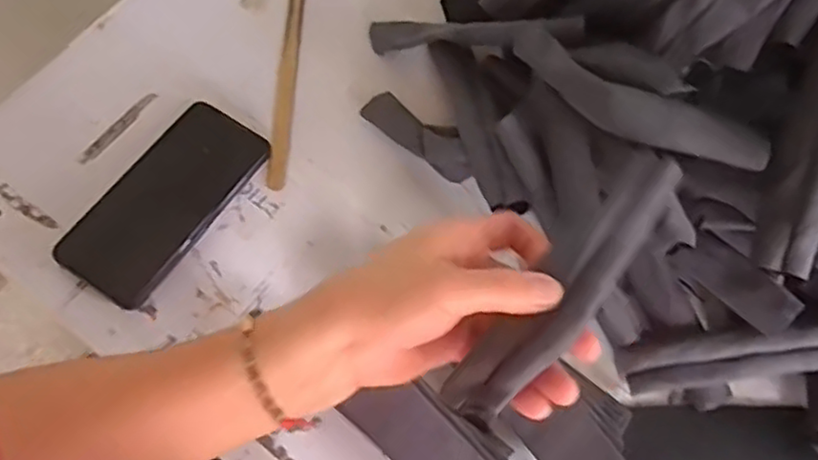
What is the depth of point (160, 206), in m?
0.499
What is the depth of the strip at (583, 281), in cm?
33.8
